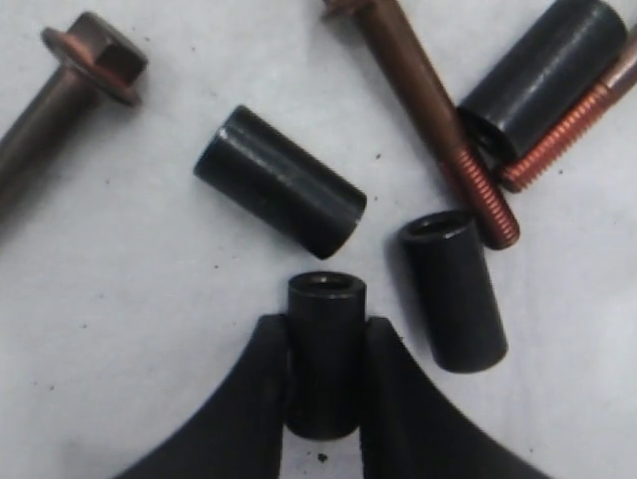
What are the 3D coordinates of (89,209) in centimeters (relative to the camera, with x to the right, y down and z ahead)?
(-5.1, -0.7, 10.9)

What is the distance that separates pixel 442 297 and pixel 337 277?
0.080ft

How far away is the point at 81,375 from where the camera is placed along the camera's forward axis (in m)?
0.120

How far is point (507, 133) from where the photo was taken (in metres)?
0.101

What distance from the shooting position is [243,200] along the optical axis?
0.101 meters

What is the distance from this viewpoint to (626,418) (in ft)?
0.482

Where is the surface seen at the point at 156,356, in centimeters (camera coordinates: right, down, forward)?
(-3.9, 2.8, 12.1)

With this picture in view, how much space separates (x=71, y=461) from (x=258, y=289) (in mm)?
64

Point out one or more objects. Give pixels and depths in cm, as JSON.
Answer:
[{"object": "loose sleeves", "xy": [279, 180], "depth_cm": 9.8}]

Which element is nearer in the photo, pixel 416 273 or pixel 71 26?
pixel 71 26

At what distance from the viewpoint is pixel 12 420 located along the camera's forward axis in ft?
0.397

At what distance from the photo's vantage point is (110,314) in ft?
0.383

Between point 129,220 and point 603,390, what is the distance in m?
0.136

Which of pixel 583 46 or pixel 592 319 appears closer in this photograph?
pixel 583 46

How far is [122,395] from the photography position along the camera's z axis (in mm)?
123

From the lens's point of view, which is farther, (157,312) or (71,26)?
(157,312)

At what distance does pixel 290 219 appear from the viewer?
0.334 feet

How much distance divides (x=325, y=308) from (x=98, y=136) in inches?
2.39
